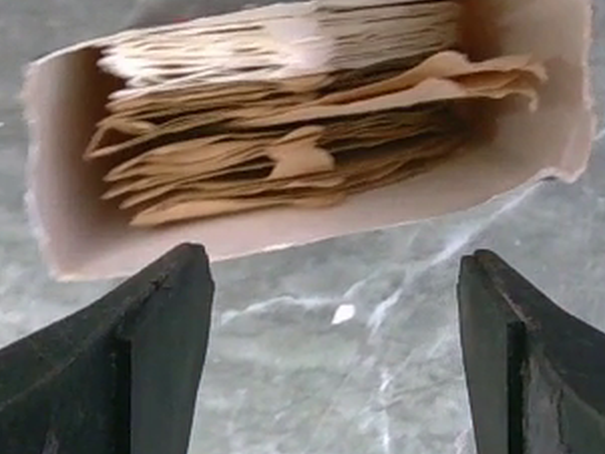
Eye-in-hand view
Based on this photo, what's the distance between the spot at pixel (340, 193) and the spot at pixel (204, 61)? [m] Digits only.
0.050
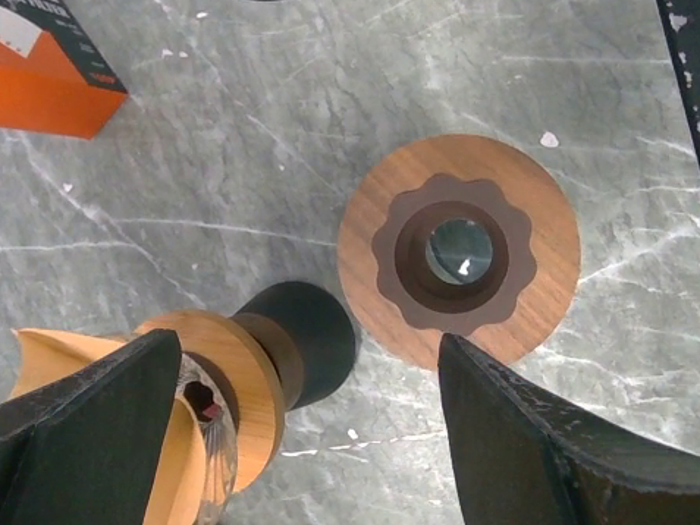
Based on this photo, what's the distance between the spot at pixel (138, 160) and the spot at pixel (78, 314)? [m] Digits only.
0.152
